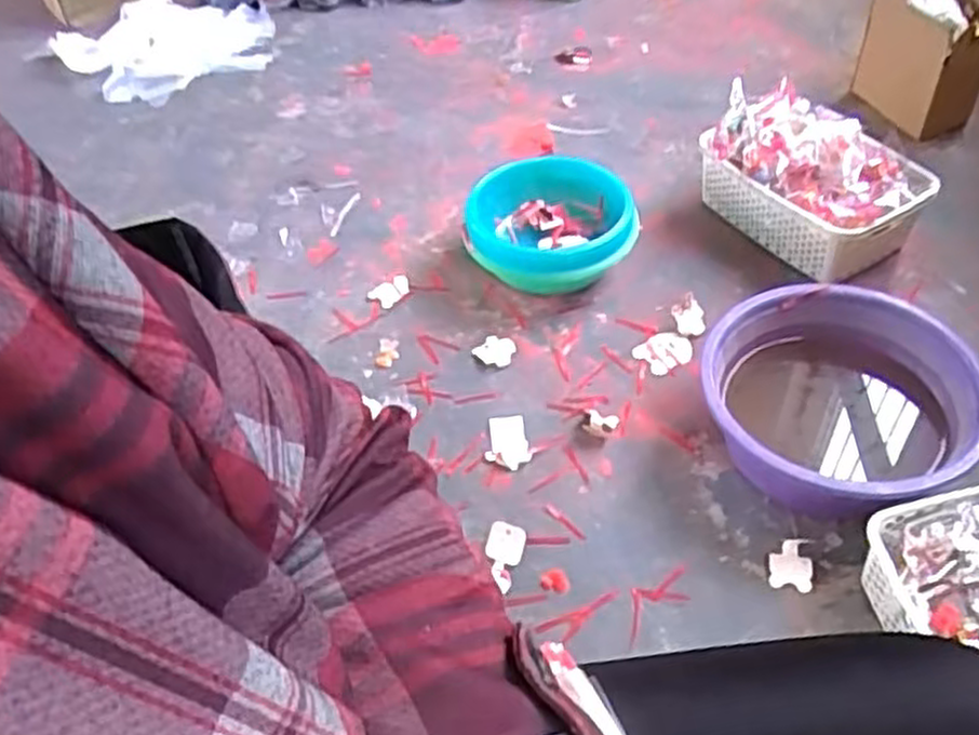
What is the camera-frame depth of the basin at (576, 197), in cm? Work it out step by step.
Edge pixels: (462, 224), (640, 224)
Physical span across the view ≈ 25.2 cm
Span in the image = 640 - 462 = 178 px
Focal length ≈ 830 px
Depth = focal length · physical span / span in the image = 830 · 25.2 / 178 = 117.5 cm
